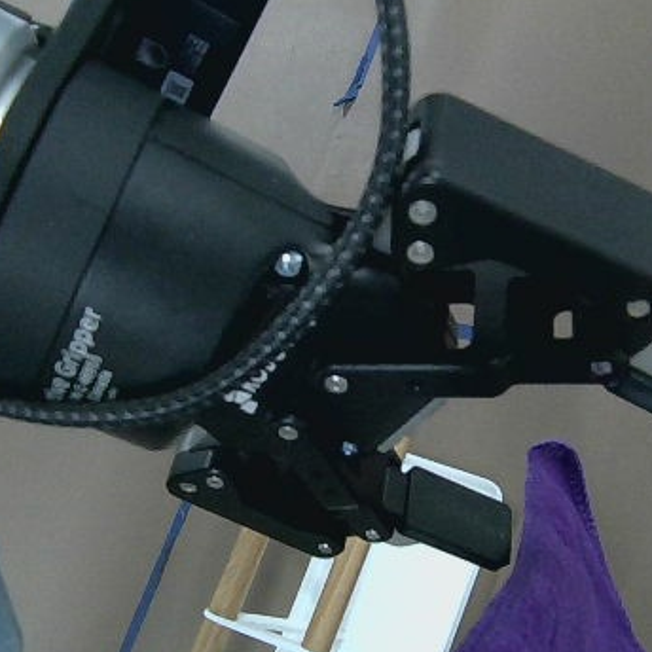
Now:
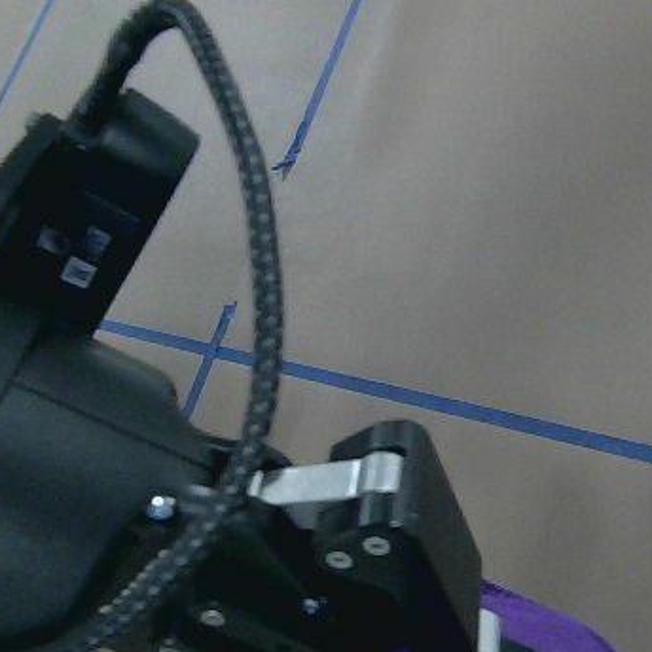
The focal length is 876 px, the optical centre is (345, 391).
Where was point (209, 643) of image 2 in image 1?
moved
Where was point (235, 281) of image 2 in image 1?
hidden
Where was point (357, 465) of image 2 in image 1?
moved
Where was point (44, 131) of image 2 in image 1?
moved
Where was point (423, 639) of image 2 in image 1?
moved
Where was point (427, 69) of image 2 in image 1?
[493, 2]
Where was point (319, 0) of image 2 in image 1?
out of view
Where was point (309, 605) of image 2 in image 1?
moved
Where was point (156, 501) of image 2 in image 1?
moved
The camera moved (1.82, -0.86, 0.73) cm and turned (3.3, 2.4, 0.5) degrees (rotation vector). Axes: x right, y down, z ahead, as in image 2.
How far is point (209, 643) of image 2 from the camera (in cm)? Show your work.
In image 1: it moved, so can't triangulate
Depth ≈ 21.5 cm
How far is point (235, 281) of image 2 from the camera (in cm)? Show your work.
In image 1: hidden, so can't triangulate
Depth ≈ 67.6 cm
